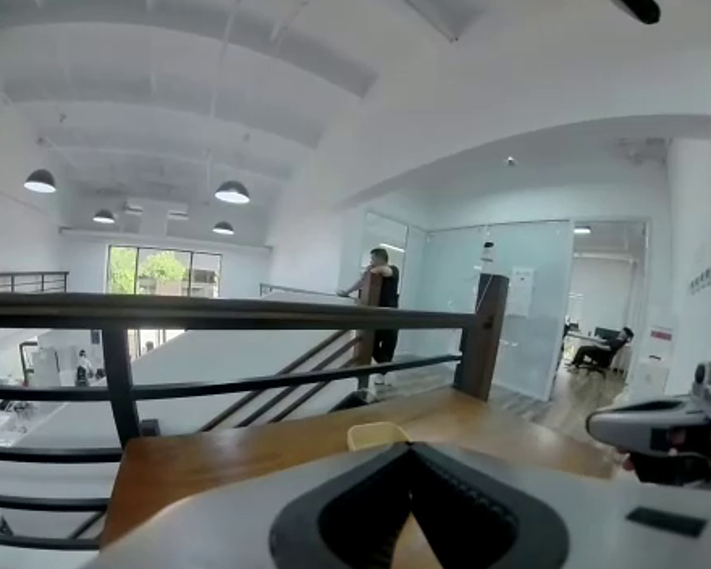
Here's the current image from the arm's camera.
dist the spot at (395,180) to the black metal railing located at (215,314)? Reply in plain English.

The direct distance between the spot at (395,180) and the black metal railing located at (215,314) works out to 216 cm.

If I drew a straight line from the person located at (391,285) to the spot at (362,303), how long would it be? Reply in plain English.

The distance separating the person located at (391,285) and the spot at (362,303) is roughly 38 cm.

Need the farther of the person located at (391,285) and the black metal railing located at (215,314) from the camera. Reply in plain English.

Of the person located at (391,285) and the black metal railing located at (215,314), the more distant from the viewpoint is the person.

Where along the depth axis is the spot at (362,303), counting from the camera? Reply in plain English.

The distance between the lens and the spot at (362,303) is 252 cm.

I want the one farther from the camera, the spot at (281,194) or the spot at (555,122). Reply in plain English.

In this photo, of the spot at (281,194) and the spot at (555,122), the more distant one is the spot at (281,194).

dist the spot at (555,122) to the spot at (369,117)? Reply in plain English.

The spot at (555,122) and the spot at (369,117) sit about 232 cm from each other.

hey which is further back, the spot at (435,293) or the spot at (546,194)
Reply in plain English.

Of the spot at (435,293) and the spot at (546,194), the camera is farther from the spot at (435,293).

the depth at the spot at (369,117)? Reply in plain English.

The camera's distance to the spot at (369,117) comes out to 281 cm.

